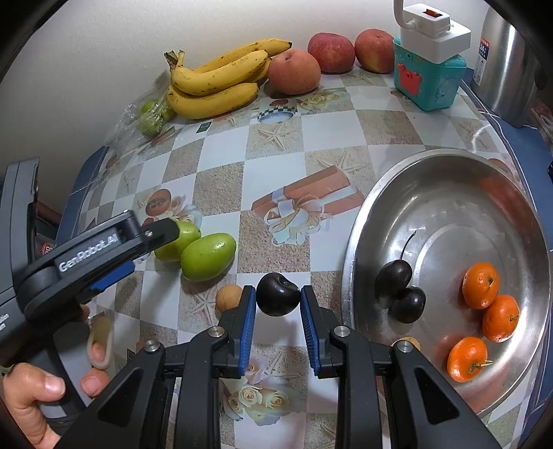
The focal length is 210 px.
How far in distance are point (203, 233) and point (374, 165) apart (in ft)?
0.612

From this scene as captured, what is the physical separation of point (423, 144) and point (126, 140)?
51.4 centimetres

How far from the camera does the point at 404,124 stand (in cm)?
18.5

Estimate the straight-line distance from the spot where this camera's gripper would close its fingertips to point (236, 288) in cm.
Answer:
5.2

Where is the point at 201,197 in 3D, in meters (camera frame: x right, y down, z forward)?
(-0.085, -0.047, 0.231)

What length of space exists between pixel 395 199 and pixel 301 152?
0.355 ft

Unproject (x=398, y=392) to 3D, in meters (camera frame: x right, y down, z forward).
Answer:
(0.041, 0.051, 0.047)

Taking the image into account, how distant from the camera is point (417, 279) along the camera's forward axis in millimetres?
141

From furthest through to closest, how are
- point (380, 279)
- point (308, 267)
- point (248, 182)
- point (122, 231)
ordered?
1. point (248, 182)
2. point (308, 267)
3. point (380, 279)
4. point (122, 231)

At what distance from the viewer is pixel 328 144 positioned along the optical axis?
20.3 centimetres

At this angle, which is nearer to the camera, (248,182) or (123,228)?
(123,228)

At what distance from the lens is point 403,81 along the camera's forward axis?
0.180 m

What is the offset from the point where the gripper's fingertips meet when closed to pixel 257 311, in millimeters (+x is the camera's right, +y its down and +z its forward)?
(-16, 26, 43)

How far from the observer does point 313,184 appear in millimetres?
193

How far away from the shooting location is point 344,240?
17.0cm

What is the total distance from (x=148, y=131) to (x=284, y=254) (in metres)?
0.343

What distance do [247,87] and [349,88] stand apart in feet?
0.466

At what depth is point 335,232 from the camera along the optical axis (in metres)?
0.174

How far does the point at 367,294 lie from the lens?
14.1cm

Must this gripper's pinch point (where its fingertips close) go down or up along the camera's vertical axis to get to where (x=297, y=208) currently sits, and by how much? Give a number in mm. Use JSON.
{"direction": "up", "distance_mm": 63}

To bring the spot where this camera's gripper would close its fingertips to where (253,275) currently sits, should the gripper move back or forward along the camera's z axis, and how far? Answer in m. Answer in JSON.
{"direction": "forward", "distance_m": 0.055}

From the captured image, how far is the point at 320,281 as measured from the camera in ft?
0.544

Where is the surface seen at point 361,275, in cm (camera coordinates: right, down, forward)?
(6.0, 2.6, 13.7)

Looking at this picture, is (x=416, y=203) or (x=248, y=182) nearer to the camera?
(x=416, y=203)

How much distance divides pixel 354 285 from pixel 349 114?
0.197 m

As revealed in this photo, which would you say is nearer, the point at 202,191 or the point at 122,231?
the point at 122,231

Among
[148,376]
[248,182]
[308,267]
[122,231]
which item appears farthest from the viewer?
[248,182]
